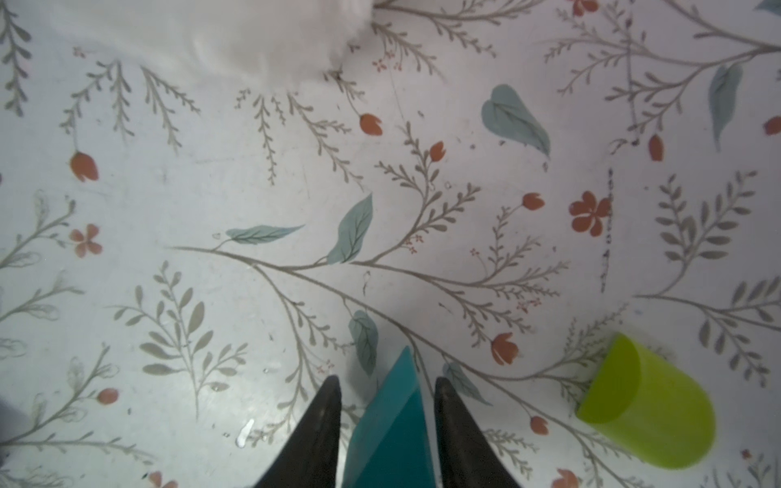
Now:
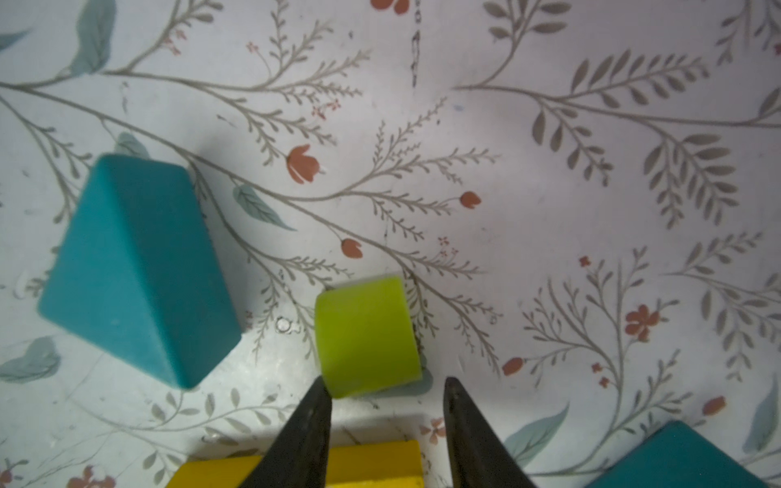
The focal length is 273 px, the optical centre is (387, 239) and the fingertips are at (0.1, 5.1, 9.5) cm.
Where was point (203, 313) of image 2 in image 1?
out of view
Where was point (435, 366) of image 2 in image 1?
out of view
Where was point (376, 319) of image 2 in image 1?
out of view
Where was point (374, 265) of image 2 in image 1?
[558, 442]
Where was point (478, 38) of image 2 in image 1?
[656, 258]
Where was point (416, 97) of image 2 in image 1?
[603, 301]
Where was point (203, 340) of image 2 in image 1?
out of view
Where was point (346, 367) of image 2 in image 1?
out of view
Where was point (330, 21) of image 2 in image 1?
[539, 237]
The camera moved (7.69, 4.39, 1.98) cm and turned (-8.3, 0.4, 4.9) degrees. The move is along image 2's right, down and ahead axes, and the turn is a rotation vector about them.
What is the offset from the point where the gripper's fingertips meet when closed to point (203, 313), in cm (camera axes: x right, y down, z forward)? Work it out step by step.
In image 1: out of view, so can't triangulate
Depth by eye ≈ 8.2 cm
Right of the camera = (x − centre x) × depth / focal length = (203 − 387) × 8.2 / 273 = -5.5 cm
Down from the camera = (y − centre y) × depth / focal length = (313 − 239) × 8.2 / 273 = 2.2 cm
From the fingertips = (right, down, depth) − fingertips = (-5.5, 2.2, 8.2) − (0.1, 5.1, 9.5) = (-5.6, -2.9, -1.3) cm
Would closing now pinch that exact spot? no
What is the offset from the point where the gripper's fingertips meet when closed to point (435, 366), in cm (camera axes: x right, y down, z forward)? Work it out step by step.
In image 1: out of view, so can't triangulate
Depth by eye ≈ 10.3 cm
Right of the camera ≈ 1.8 cm
Down from the camera ≈ 4.5 cm
From the fingertips = (right, down, depth) − fingertips = (1.8, 4.5, 10.3) − (0.1, 5.1, 9.5) = (1.7, -0.6, 0.8) cm
Would closing now pinch that exact spot? maybe
